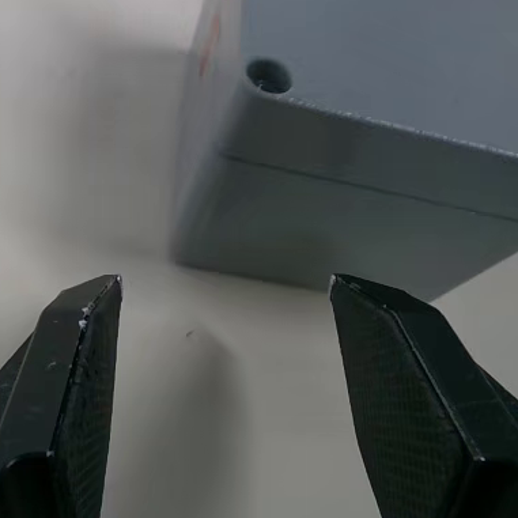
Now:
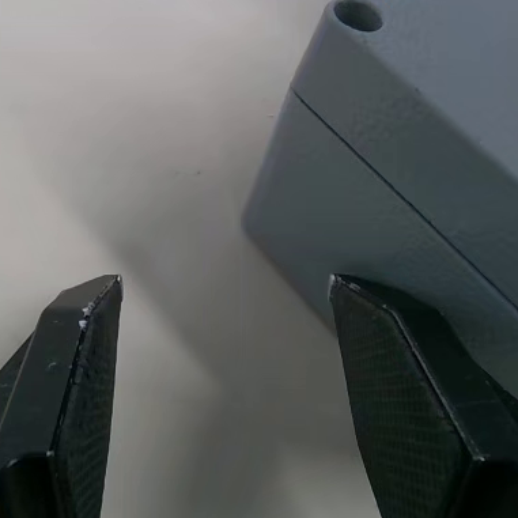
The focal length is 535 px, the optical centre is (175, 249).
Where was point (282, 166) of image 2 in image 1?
moved
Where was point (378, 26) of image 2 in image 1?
moved
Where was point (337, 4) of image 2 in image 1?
moved
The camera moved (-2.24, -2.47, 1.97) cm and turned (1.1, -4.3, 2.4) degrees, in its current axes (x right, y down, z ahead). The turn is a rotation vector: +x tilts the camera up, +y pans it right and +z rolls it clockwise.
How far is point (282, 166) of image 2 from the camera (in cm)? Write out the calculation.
In image 1: it moved, so can't triangulate
Depth ≈ 10.1 cm
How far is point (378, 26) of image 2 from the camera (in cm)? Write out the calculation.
In image 1: it moved, so can't triangulate
Depth ≈ 8.1 cm
